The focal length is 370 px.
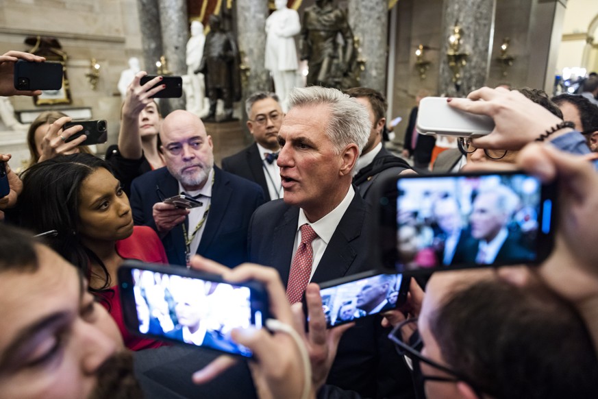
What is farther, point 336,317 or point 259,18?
point 259,18

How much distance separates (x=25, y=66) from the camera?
167 cm

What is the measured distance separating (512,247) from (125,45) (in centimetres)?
1154

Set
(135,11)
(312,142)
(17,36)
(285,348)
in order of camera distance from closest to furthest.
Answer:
(285,348)
(312,142)
(17,36)
(135,11)

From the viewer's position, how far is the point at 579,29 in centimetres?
1568

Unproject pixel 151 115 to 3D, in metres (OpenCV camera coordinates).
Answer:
(-1.45, -0.82, 3.64)

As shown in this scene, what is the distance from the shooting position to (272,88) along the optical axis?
9297 millimetres

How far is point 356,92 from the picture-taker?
3.26 meters

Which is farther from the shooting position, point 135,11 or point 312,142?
point 135,11

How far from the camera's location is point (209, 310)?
0.69 m

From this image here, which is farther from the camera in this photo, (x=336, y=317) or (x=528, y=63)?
(x=528, y=63)

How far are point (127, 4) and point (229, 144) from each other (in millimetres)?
4834

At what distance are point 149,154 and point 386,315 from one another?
3.25 m

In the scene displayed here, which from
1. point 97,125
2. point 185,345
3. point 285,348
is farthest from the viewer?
point 97,125

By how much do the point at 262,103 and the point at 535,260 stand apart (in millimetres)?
3490

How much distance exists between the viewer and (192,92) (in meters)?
9.91

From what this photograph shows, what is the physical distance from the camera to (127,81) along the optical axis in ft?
31.8

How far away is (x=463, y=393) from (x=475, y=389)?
3 cm

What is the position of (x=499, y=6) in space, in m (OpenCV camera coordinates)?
(5.34, -5.13, 9.88)

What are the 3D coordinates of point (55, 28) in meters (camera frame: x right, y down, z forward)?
(-5.85, -4.10, 8.92)

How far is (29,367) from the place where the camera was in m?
0.59

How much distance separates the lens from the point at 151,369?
0.88 meters

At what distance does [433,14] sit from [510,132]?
37.1 feet
